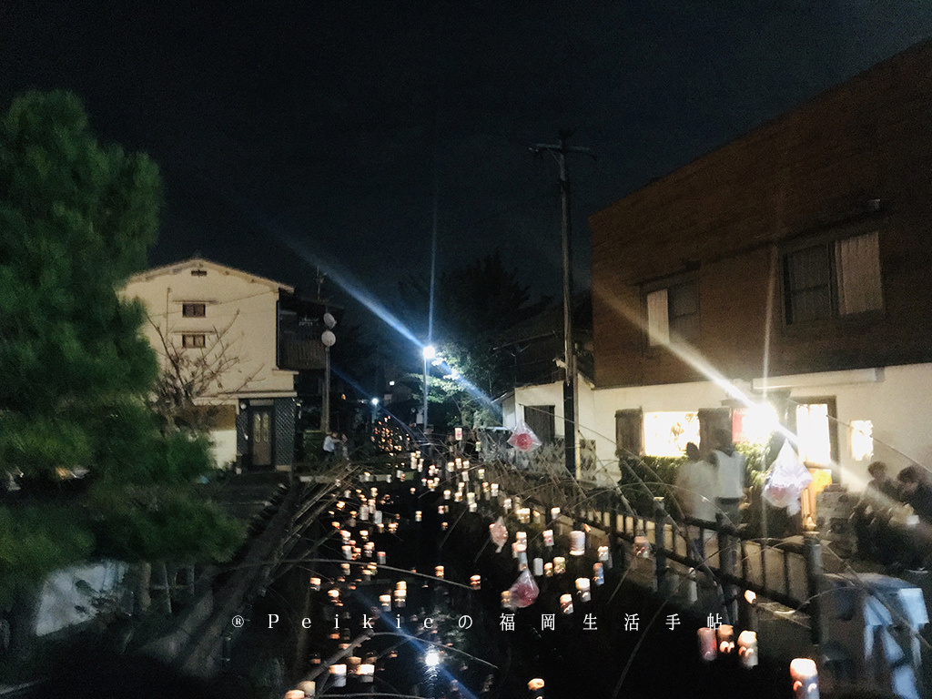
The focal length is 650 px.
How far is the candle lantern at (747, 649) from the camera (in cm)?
594.9
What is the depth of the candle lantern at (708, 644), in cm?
634.0
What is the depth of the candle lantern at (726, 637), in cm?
628.9
